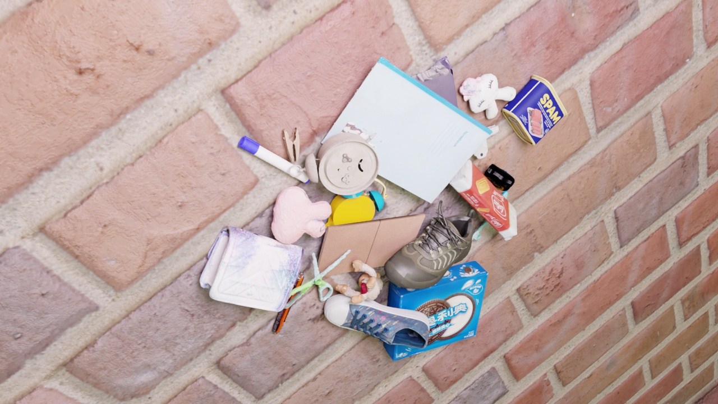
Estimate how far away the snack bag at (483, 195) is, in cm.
107.2
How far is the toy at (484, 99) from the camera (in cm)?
98.2
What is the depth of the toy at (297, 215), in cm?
91.4
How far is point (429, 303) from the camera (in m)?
1.174
